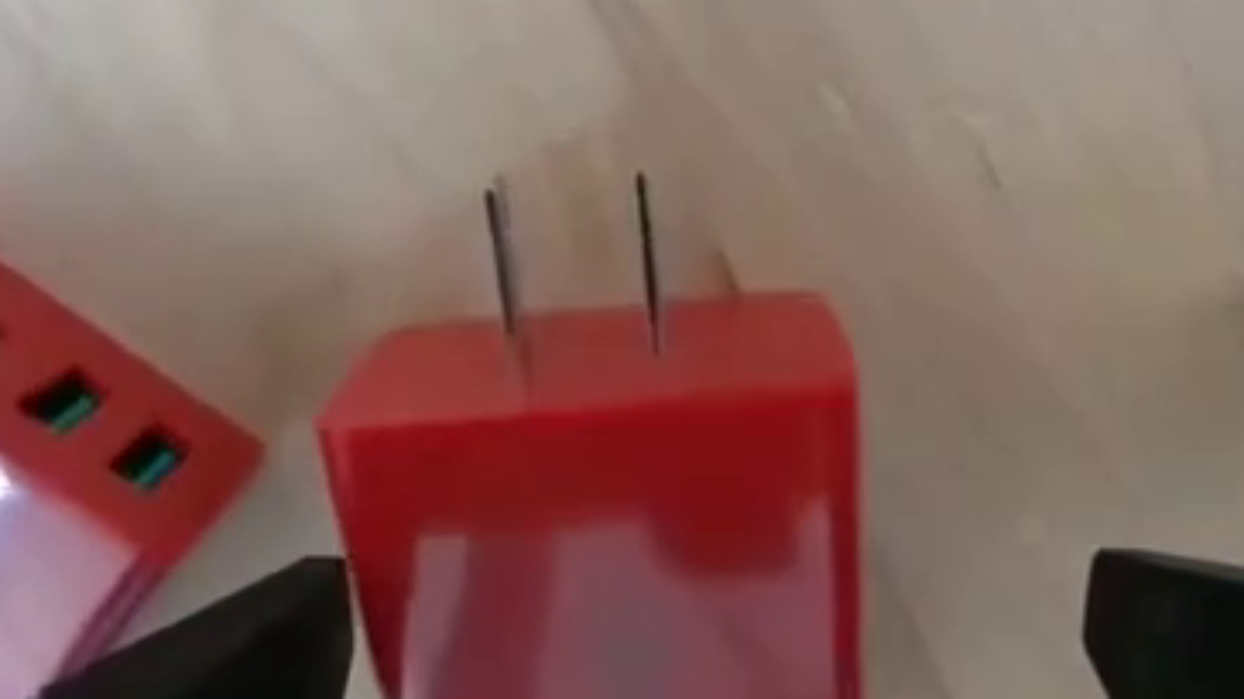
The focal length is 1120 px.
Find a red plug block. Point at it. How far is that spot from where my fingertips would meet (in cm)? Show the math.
Where the fingertips would meet: at (737, 609), depth ≈ 10.9 cm
Red plug block: at (604, 594), depth ≈ 9.5 cm
Forward = object depth − fingertip depth = 9.5 − 10.9 = -1.4 cm
Right of the fingertips ≈ -1.3 cm
Down from the fingertips ≈ -0.4 cm
Straight-line distance = √(forward² + right² + down²) = √((-1.4)² + (-1.3)² + (-0.4)²) = 2.0 cm
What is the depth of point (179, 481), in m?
0.107
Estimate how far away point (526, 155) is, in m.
0.109
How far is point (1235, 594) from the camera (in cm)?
8.6
